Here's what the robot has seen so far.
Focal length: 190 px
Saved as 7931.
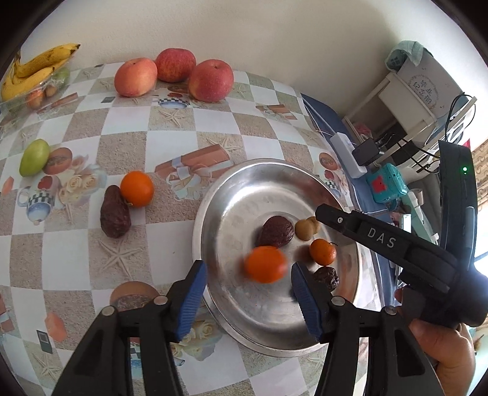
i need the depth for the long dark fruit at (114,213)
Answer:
13.8 centimetres
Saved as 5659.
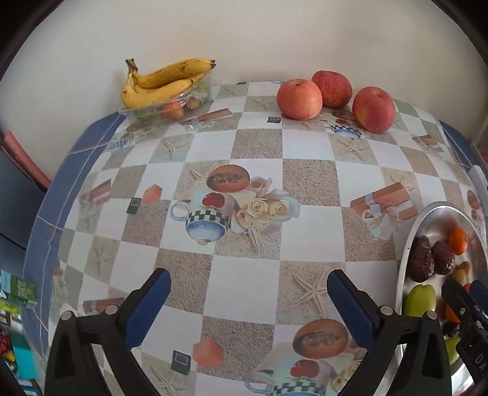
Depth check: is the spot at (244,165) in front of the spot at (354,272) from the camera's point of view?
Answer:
no
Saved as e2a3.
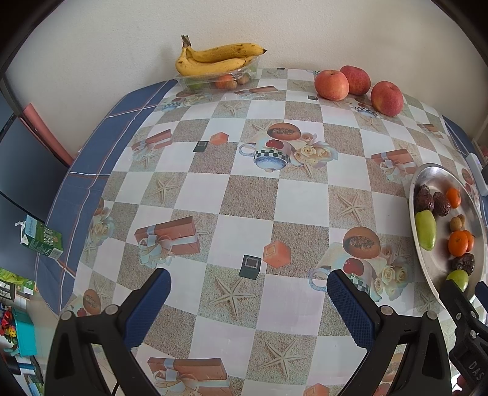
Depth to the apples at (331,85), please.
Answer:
29.2 centimetres
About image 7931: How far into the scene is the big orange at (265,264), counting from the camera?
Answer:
16.9 centimetres
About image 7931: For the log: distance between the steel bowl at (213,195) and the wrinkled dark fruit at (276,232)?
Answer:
7.7 centimetres
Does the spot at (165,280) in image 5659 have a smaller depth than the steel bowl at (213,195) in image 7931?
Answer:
yes
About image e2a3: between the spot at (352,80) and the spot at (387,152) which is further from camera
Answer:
the spot at (352,80)
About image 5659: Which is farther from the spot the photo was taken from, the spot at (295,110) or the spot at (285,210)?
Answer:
the spot at (295,110)
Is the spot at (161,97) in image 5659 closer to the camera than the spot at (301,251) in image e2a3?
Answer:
no
